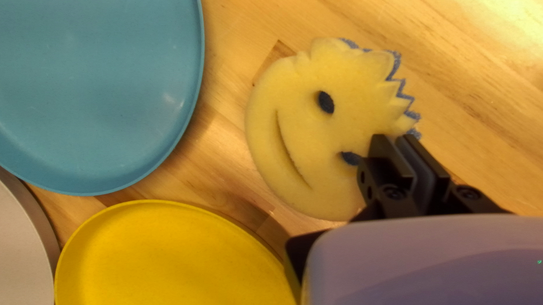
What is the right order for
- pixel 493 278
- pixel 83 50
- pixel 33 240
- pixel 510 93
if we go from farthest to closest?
pixel 33 240 → pixel 83 50 → pixel 510 93 → pixel 493 278

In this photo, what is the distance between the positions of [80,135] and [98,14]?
0.103 metres

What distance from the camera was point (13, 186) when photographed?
278 mm

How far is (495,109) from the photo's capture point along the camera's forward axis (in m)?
0.198

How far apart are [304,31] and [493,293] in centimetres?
19.1

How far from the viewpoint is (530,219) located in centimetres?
8.0

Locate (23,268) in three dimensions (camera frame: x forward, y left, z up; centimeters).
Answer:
(31.9, 26.1, -11.6)

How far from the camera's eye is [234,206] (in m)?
0.255

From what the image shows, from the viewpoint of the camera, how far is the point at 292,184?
0.415ft

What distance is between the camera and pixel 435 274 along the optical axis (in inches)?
2.58

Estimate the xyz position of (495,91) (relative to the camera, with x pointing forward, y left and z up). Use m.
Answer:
(0.196, -0.145, 0.044)

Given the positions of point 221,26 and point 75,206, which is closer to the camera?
point 221,26

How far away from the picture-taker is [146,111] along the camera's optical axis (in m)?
0.248

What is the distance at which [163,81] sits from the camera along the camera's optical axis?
23.9 cm

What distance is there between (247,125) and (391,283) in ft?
0.517

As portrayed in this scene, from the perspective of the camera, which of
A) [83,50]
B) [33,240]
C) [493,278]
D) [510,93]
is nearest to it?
[493,278]

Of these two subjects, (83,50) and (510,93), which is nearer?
(510,93)

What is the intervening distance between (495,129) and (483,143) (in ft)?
0.037

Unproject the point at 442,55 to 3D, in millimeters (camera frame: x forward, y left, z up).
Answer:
(197, -112, 68)

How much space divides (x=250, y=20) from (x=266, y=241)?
0.568 ft

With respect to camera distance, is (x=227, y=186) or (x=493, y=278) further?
(x=227, y=186)

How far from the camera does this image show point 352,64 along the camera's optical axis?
16.0cm

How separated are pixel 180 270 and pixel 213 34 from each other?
0.207 m
